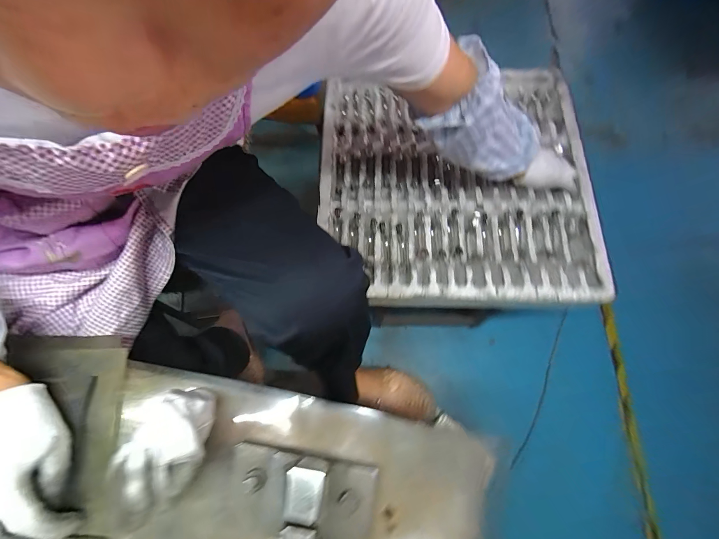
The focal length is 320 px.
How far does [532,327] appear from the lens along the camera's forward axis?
3.544 feet

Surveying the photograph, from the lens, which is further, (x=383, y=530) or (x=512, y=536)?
(x=512, y=536)

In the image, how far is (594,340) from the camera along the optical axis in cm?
110.8

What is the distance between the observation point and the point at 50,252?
13.70 inches

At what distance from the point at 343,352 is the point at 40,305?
359 millimetres

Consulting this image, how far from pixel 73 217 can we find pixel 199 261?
0.140m

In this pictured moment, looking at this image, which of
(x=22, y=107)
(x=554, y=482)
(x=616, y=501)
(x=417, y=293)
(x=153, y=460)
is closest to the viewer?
(x=22, y=107)

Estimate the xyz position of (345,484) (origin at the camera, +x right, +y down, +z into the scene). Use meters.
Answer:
(-0.013, 0.189, 0.281)

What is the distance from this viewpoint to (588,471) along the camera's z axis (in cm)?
109.2

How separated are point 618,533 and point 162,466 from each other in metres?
1.389

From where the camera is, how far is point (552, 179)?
1.991 feet

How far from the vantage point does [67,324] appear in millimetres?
384

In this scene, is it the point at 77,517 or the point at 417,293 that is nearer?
the point at 77,517

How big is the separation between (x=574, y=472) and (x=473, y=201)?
110.4 cm

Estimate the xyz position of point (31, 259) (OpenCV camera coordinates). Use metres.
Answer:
(-0.352, -0.011, 0.343)

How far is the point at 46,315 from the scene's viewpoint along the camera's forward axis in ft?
1.239

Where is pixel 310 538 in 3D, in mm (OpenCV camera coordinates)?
(-35, 190, 226)

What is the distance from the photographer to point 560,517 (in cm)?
110.4

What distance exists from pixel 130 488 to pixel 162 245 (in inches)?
10.41

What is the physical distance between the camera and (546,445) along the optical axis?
1182 mm

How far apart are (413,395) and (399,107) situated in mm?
652

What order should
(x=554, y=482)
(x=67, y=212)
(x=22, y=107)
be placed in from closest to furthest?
1. (x=22, y=107)
2. (x=67, y=212)
3. (x=554, y=482)

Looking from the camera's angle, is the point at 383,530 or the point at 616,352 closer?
the point at 383,530
